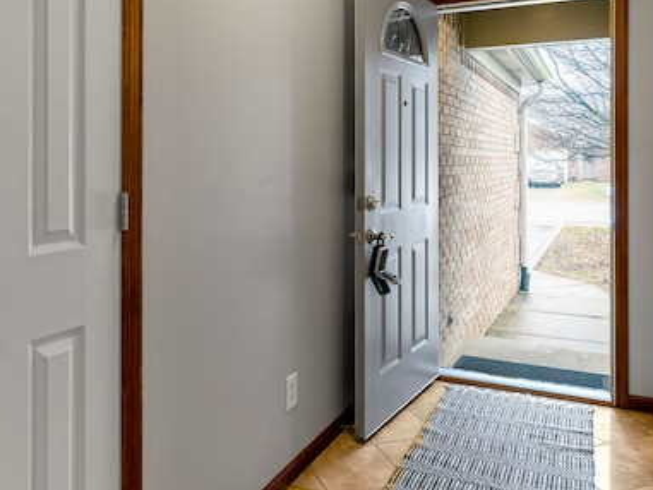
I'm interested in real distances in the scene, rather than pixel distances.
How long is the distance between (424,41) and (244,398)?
6.61 feet

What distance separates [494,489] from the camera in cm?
235

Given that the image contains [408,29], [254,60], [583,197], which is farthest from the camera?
[583,197]

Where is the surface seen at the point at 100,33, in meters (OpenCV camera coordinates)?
(-0.53, -0.50, 1.39)

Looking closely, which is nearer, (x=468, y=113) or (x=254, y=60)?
(x=254, y=60)

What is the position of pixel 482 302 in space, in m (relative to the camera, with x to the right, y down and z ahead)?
(1.37, 0.49, 5.45)

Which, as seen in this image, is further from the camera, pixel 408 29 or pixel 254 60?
pixel 408 29

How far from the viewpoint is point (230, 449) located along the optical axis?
2011 mm

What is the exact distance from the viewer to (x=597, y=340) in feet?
16.9

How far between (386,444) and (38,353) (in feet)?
5.80

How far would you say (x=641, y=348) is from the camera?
3.05m

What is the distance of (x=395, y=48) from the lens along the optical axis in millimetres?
2867

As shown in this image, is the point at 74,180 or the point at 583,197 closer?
the point at 74,180

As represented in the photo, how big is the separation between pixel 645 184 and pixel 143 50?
248cm

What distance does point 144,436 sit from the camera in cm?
163

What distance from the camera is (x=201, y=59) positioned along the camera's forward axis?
5.82 ft

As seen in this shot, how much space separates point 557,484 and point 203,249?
1619 millimetres

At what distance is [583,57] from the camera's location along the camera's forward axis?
19.6ft

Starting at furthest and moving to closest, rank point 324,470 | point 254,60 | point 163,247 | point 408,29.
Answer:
point 408,29 > point 324,470 > point 254,60 > point 163,247

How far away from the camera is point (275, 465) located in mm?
2295

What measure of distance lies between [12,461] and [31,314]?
0.96 feet

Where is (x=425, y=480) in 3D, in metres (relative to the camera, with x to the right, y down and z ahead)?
(0.37, 0.89, 2.40)

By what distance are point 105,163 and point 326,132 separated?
4.23 ft
